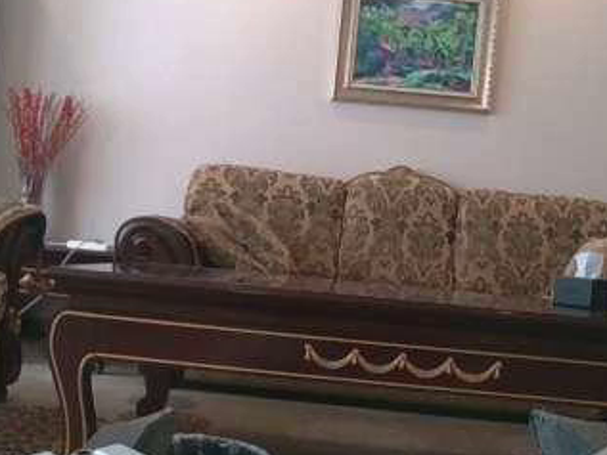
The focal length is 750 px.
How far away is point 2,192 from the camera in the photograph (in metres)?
3.81

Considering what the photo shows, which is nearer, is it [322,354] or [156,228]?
[322,354]

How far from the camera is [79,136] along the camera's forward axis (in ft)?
12.69

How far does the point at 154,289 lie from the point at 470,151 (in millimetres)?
2392

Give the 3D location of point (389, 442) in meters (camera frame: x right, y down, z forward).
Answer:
(0.277, 0.693, 2.380)

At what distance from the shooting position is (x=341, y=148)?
12.427 feet

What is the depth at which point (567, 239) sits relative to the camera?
132.22 inches

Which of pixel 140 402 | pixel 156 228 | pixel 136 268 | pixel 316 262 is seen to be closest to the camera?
pixel 136 268

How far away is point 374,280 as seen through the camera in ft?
11.11

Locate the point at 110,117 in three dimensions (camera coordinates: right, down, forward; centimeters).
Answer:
(-98.5, -56.1, 386.2)

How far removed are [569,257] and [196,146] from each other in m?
1.89

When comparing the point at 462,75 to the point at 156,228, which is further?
the point at 462,75

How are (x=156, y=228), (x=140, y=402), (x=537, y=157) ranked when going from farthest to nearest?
(x=537, y=157)
(x=156, y=228)
(x=140, y=402)

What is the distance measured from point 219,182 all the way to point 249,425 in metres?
1.41

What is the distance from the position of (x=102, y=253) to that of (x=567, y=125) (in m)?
2.31

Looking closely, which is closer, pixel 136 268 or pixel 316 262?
pixel 136 268

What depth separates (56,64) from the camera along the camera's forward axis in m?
3.88

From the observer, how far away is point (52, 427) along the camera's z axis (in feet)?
7.17

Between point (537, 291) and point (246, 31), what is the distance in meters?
1.92

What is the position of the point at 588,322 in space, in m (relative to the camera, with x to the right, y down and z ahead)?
(0.635, 0.211, 1.644)

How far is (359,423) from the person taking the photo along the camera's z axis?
2.59 meters

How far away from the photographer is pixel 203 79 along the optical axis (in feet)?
12.60

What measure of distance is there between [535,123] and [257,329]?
8.114 feet
